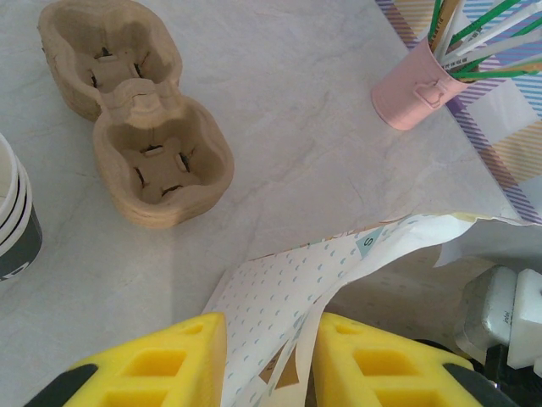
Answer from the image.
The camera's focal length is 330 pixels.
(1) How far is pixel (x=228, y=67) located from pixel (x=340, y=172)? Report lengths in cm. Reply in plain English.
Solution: Close to 20.5 cm.
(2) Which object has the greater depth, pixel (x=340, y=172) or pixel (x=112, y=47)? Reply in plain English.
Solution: Pixel (x=340, y=172) is farther.
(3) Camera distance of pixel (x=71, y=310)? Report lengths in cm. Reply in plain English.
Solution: About 28.1 cm.
